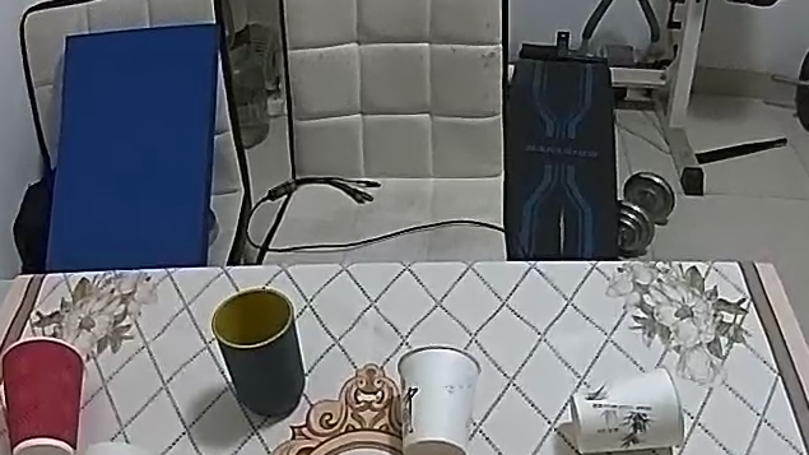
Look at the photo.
Since the dark green cup at <257, 352> won't move, the white printed paper cup at <436, 405> must go to the left in the image to meet it.
Horizontal move in the image needed to bring the red ribbed cup at <41, 403> to the white printed paper cup at <436, 405>: right.
